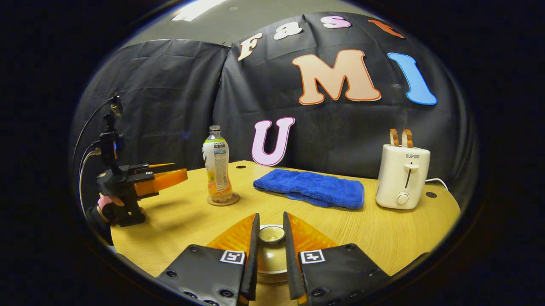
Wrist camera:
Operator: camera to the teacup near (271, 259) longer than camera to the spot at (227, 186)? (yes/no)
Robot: No
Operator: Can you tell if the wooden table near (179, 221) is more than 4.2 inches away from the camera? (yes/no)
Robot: Yes
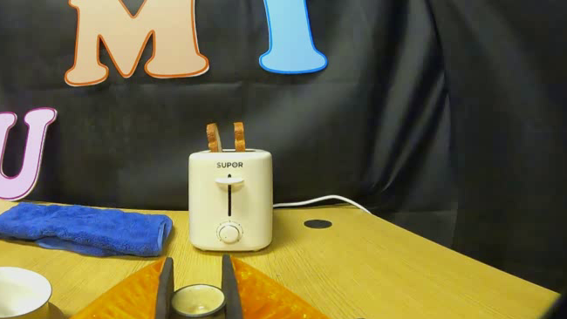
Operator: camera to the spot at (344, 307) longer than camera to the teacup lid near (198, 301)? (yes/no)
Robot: Yes
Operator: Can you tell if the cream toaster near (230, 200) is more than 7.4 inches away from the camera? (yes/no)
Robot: Yes
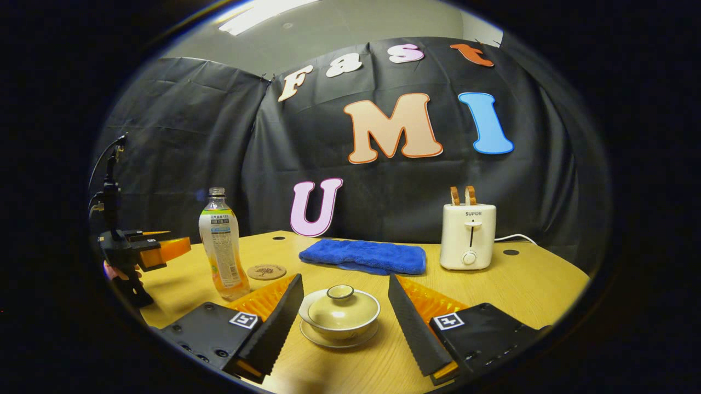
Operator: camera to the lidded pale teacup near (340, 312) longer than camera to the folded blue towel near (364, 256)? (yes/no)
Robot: No
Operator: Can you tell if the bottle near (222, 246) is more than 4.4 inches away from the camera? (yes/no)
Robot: Yes
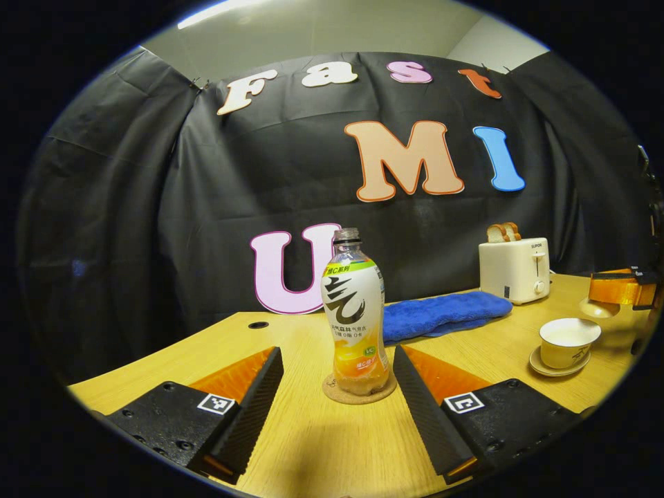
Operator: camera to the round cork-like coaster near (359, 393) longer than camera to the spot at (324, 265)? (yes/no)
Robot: No
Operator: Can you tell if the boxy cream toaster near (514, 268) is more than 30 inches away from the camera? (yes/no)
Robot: No
